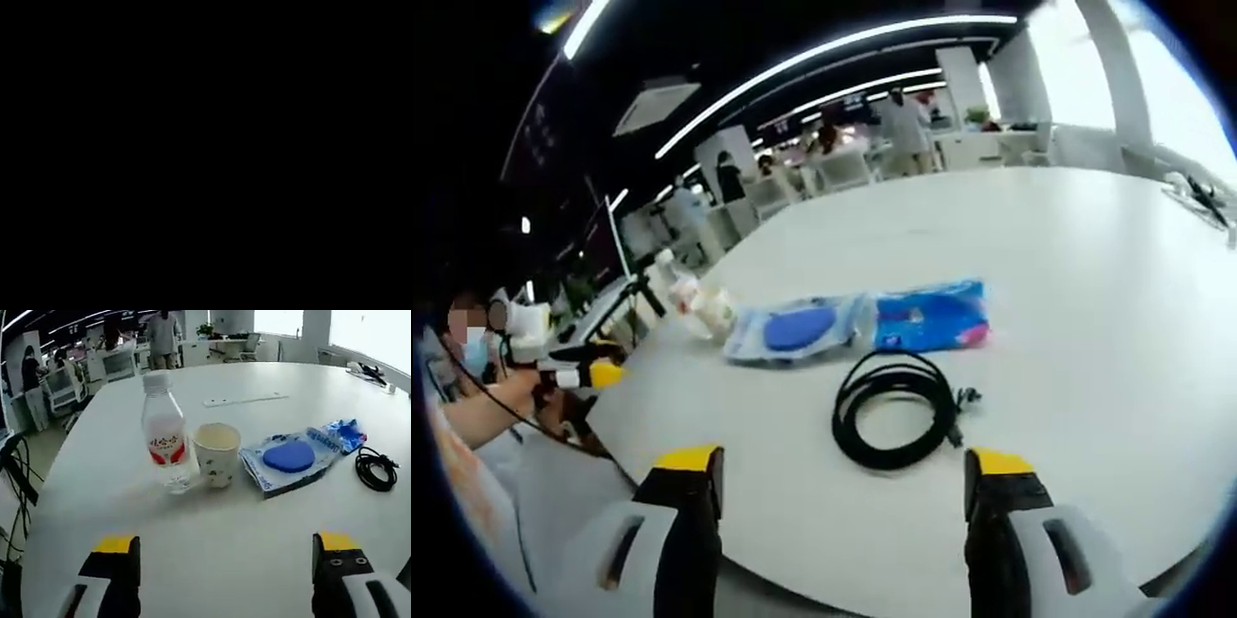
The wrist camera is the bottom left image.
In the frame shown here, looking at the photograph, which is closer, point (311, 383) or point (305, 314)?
point (311, 383)

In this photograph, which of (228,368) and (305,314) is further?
(305,314)

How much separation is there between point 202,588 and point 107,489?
0.232m

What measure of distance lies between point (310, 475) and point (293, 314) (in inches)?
155.94

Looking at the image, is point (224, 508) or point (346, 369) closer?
point (224, 508)

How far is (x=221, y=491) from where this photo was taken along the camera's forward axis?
0.944ft

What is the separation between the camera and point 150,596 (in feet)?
0.568

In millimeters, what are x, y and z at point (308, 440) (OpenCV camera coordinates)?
(214, -50, 354)

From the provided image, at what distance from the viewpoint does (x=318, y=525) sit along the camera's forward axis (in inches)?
8.63

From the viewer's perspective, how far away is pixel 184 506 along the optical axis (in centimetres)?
27.2

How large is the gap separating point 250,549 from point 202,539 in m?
0.062

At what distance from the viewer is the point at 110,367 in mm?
2014

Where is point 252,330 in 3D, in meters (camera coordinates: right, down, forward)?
(1.139, -3.415, 3.888)

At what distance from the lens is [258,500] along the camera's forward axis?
0.880 feet

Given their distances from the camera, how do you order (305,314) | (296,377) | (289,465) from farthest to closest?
1. (305,314)
2. (296,377)
3. (289,465)

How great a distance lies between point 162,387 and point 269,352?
4207 millimetres

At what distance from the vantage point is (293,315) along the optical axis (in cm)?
252.2

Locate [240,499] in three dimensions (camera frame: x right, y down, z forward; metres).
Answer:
(0.050, 0.052, 0.275)

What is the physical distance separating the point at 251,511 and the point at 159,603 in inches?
6.83

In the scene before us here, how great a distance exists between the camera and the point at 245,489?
0.287 metres

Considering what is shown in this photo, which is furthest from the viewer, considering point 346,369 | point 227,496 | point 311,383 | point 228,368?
point 346,369

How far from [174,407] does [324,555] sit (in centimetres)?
20.5

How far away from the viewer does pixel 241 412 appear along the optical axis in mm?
486
